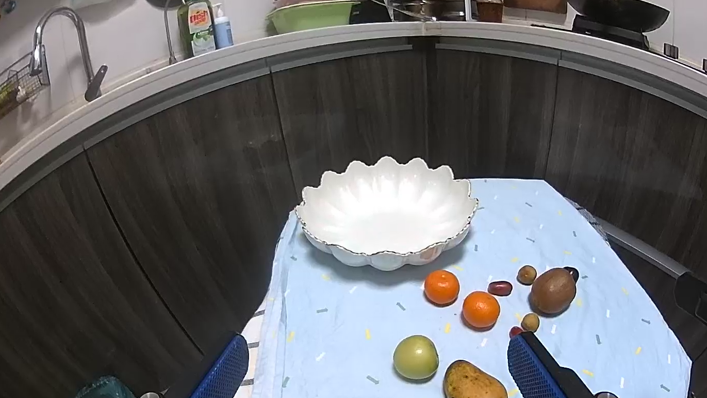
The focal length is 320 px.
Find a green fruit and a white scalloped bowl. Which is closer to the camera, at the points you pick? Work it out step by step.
Green fruit: pixel (415, 356), depth ≈ 30.3 cm
White scalloped bowl: pixel (387, 223), depth ≈ 54.8 cm
Depths: 30.3 < 54.8
Answer: green fruit
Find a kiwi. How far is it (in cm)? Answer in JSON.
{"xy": [553, 291], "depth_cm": 34.7}
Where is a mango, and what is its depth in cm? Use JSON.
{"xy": [475, 389], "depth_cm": 27.1}
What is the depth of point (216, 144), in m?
0.541
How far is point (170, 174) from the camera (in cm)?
50.3
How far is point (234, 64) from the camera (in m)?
0.470
